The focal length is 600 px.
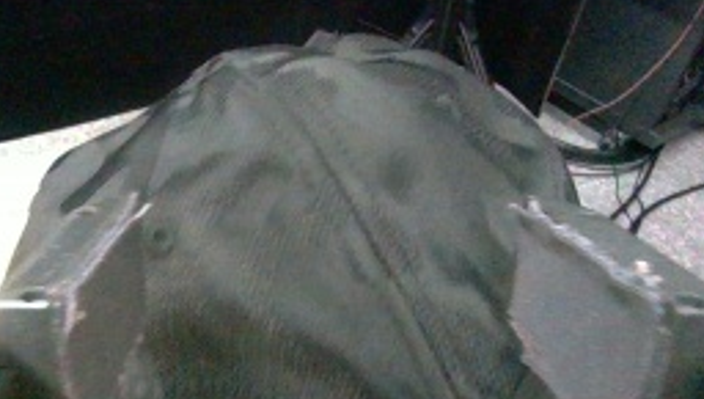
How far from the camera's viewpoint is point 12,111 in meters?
0.923

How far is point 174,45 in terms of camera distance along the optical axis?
105.1 cm

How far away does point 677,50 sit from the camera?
52.80 inches

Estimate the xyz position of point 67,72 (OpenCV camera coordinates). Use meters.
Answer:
(-0.477, -0.213, 0.948)

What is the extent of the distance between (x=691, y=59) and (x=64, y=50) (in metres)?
1.299

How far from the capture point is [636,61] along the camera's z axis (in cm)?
139.5

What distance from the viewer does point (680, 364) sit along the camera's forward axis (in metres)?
0.074

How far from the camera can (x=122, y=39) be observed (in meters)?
0.980

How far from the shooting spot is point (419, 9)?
1.419 meters

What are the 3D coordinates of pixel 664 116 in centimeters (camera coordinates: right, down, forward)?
(74.9, -20.0, 157.3)

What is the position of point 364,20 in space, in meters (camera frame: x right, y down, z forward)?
(0.022, -0.388, 1.321)

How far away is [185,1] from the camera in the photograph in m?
1.017

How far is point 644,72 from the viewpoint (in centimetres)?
139.5
